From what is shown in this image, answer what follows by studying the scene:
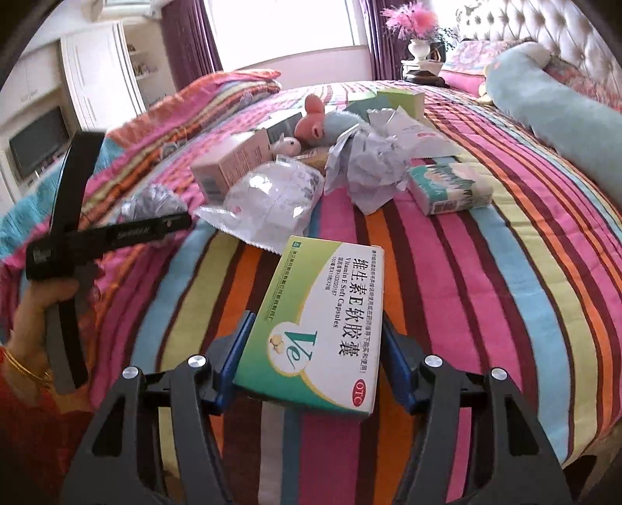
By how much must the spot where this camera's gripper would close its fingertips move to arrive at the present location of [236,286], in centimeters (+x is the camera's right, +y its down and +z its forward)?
(-5.8, -1.5, 3.5)

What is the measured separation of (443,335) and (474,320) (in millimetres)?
23

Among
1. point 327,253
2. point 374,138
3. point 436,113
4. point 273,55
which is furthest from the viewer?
point 273,55

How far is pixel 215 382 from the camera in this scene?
6.8 cm

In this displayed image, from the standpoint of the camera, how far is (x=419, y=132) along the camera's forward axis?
24.5 centimetres

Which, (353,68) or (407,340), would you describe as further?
(353,68)

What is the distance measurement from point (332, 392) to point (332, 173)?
14.9cm

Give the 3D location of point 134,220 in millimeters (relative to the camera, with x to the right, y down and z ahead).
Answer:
(-132, -26, 138)

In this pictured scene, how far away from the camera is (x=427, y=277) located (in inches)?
5.56

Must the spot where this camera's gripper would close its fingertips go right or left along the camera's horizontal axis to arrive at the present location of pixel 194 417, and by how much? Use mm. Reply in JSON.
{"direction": "left", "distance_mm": 34}

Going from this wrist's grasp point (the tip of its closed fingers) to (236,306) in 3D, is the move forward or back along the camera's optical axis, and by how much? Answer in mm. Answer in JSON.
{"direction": "forward", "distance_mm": 23}

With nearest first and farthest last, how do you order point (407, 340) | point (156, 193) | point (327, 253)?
point (407, 340) → point (327, 253) → point (156, 193)

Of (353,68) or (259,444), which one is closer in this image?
(259,444)

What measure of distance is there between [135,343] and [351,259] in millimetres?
173

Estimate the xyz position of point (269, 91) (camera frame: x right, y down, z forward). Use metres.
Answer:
(-0.264, -0.950, 1.121)

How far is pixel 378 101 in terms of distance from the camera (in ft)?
1.018

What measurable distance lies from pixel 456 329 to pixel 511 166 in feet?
0.890

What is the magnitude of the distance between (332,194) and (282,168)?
0.054 meters

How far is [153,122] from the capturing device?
1.721 feet

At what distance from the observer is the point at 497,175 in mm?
212

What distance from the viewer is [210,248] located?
0.660ft

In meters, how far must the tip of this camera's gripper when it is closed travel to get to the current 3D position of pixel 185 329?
0.093

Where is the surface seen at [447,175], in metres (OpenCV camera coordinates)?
(0.116, -0.072, 0.180)

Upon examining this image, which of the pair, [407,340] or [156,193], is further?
[156,193]

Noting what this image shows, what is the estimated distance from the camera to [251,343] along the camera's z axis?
89mm

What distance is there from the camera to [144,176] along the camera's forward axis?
0.457 meters

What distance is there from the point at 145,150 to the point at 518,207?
74.9cm
